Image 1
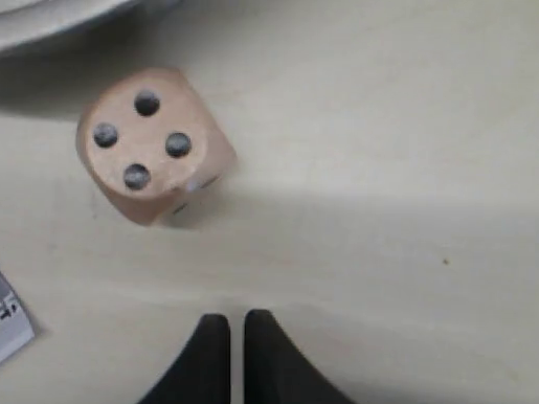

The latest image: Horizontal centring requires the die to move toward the right.
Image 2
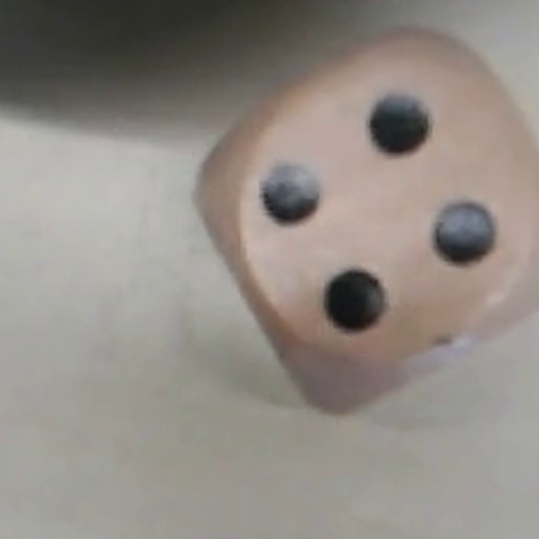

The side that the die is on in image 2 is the right.
